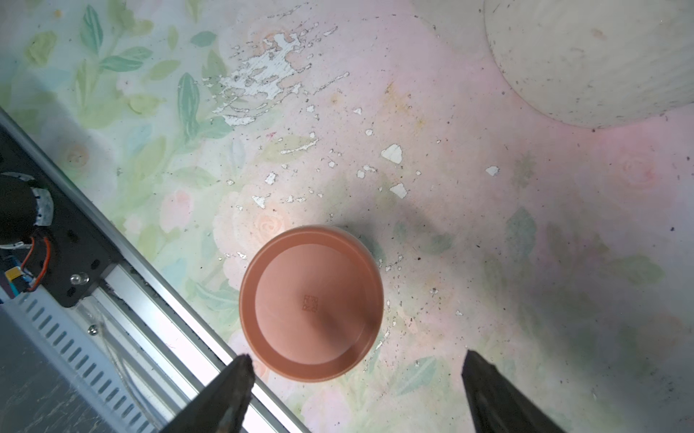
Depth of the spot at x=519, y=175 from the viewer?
24.6 cm
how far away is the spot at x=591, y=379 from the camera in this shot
23.9 cm
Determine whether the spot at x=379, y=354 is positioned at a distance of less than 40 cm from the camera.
yep
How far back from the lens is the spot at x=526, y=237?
24.4 cm
